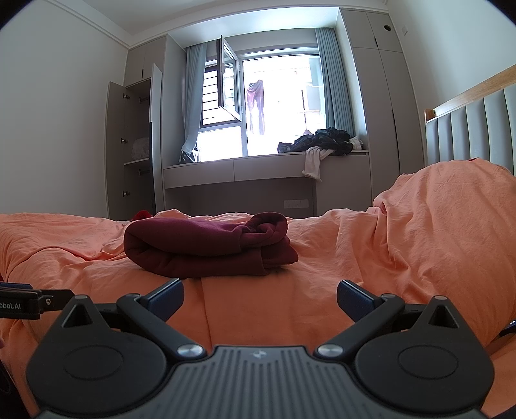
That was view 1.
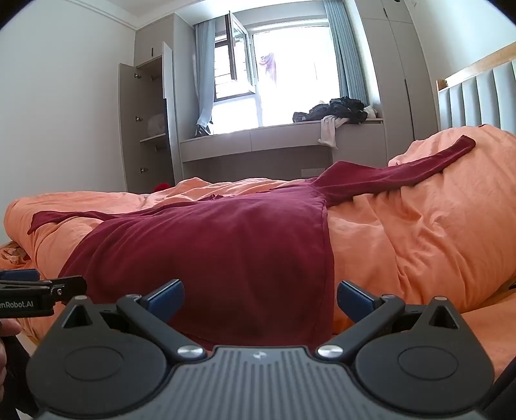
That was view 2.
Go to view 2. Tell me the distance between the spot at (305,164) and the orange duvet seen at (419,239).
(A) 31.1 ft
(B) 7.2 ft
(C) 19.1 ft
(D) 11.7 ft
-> B
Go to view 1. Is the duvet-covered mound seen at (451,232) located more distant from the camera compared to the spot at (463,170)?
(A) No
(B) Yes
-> A
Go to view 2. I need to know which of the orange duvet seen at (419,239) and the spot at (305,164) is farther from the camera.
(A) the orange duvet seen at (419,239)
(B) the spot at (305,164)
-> B
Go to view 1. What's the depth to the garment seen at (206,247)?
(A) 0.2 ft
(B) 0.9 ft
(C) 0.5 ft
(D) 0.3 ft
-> B
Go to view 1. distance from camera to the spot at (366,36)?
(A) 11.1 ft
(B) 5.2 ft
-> B
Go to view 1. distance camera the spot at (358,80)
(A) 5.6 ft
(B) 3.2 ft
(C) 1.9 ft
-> A
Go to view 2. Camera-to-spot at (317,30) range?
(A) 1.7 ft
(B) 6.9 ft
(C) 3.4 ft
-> B
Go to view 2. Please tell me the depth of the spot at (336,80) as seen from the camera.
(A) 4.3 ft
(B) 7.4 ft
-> B
